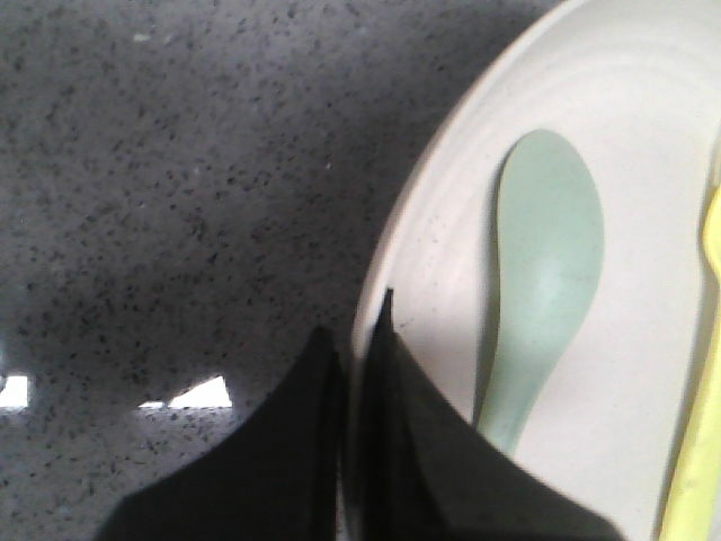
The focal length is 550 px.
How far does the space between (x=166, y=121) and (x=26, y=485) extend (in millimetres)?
122

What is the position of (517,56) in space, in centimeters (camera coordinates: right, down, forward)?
(3.8, -4.6, 13.4)

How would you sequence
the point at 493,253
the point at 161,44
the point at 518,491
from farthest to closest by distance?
the point at 161,44 → the point at 493,253 → the point at 518,491

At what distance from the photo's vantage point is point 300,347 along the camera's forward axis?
203 millimetres

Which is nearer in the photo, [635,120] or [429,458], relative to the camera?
[429,458]

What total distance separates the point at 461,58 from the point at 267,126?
89mm

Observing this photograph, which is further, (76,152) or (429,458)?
(76,152)

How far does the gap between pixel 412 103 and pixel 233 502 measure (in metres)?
0.187

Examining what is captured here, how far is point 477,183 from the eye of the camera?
15.8 centimetres

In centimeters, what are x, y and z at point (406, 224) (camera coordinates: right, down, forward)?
(1.0, -0.5, 12.5)

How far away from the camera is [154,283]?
7.25 inches

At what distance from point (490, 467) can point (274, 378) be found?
0.138m

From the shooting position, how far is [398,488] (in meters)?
0.070

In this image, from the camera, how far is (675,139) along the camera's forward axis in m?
0.193

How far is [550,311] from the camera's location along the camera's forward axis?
6.93 inches

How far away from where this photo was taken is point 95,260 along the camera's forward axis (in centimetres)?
17.8

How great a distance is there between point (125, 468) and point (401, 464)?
5.58 inches

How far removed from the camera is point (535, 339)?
0.174 m

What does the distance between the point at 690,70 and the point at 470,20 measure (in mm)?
87

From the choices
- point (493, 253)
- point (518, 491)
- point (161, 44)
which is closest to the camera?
point (518, 491)

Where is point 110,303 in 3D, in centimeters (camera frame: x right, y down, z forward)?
(-8.1, 1.9, 17.9)

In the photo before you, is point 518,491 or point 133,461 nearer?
point 518,491

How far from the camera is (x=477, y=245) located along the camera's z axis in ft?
0.529
